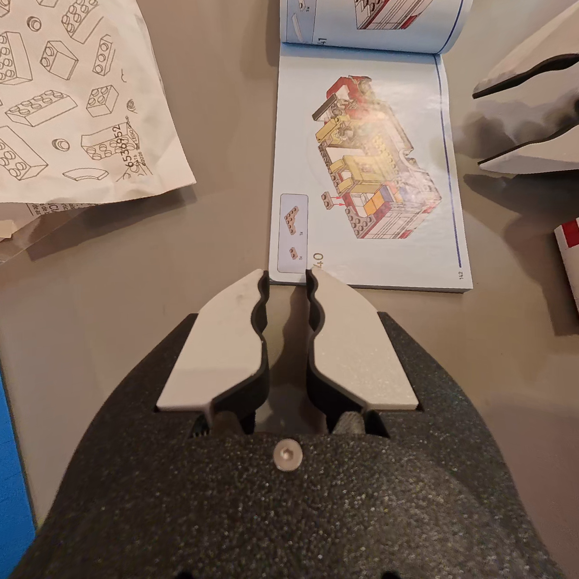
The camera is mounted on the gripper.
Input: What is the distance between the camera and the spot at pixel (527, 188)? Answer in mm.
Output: The estimated depth of the spot at pixel (527, 188) from the camera is 175 millimetres.
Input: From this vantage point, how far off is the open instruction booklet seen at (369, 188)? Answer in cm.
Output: The z-distance from the camera to the open instruction booklet seen at (369, 188) is 17 centimetres.
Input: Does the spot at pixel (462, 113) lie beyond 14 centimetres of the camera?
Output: yep
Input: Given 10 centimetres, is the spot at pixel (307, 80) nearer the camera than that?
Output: nope
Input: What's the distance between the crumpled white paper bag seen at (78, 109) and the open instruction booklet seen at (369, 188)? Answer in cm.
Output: The vector from the crumpled white paper bag seen at (78, 109) to the open instruction booklet seen at (369, 188) has a length of 18 centimetres.
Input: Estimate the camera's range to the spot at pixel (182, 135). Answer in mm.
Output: The spot at pixel (182, 135) has a depth from the camera of 171 millimetres.
